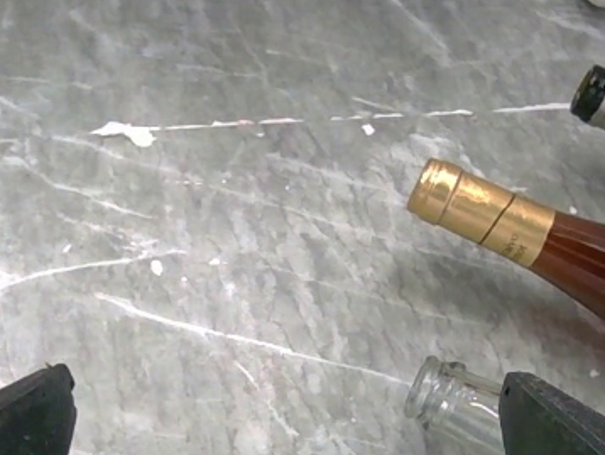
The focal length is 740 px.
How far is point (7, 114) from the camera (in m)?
0.40
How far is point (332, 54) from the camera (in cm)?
43.3
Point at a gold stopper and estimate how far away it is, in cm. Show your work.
Pixel: (458, 202)
Endpoints: (418, 182), (545, 242)
Apparent size = √((545 - 418)² + (242 - 182)²) = 140 px
Actual size ≈ 6.2 cm
Distance = focal length · actual size / apparent size = 740 · 6.2 / 140 = 32.8 cm
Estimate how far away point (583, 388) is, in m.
0.36
